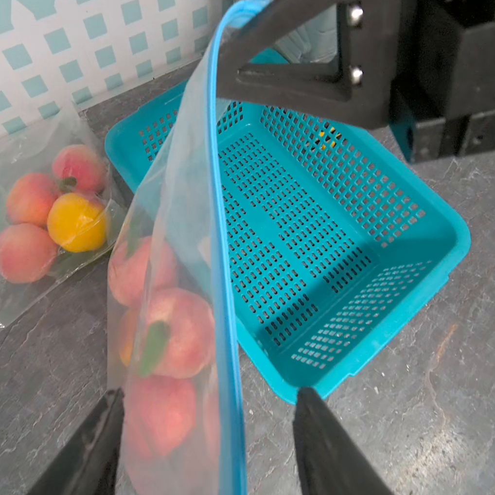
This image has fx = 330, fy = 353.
<question>Give the lateral move that would center the gripper on the teal basket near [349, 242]. Give it in centimeters.</question>
<answer>I'd say 19.5 cm right.</answer>
<question>How far is the teal basket beyond where the jaws currently end, along the gripper axis, in centimeters?</question>
<answer>About 32.5 cm, forward only.</answer>
<question>Going 60 cm along the direction the fingers point: short of the bag near [9, 240] still? (yes/no)</question>
<answer>no</answer>
